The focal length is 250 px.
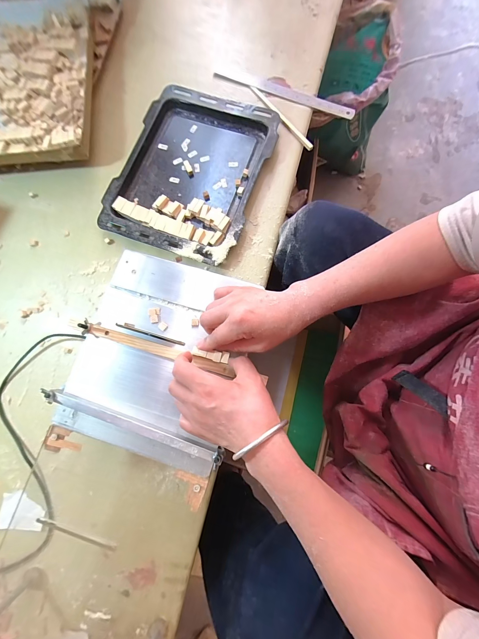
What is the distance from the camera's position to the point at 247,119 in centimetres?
52.3

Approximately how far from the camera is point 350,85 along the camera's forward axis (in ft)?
3.503

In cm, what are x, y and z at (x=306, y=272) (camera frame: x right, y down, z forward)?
(10.9, -7.6, 41.3)

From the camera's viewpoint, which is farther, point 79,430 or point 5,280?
point 5,280

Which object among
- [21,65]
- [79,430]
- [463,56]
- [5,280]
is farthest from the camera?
[463,56]

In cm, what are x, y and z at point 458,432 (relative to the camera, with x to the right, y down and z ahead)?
(22.1, 11.5, 25.8)

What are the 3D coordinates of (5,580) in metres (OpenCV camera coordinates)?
(-0.346, 0.386, 0.377)

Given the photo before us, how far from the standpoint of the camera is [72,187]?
1.735 ft

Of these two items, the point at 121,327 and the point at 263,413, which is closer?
the point at 263,413

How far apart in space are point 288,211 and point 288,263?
25.32 inches

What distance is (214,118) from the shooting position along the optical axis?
54.4 cm

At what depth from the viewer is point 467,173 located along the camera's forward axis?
1.270 m

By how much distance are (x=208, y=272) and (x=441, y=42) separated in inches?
89.79

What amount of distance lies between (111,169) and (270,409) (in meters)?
0.563

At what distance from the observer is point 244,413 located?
0.261 m

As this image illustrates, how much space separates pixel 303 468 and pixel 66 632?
17.58 inches

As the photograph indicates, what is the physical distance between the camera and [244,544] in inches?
15.71

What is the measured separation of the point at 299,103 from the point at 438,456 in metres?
0.689

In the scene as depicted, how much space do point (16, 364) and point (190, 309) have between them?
34.6 centimetres

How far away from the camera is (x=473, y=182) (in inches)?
50.22

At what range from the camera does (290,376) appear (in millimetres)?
675

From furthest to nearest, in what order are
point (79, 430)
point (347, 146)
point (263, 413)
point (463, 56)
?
point (463, 56), point (347, 146), point (79, 430), point (263, 413)

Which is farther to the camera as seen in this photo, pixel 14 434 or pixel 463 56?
pixel 463 56
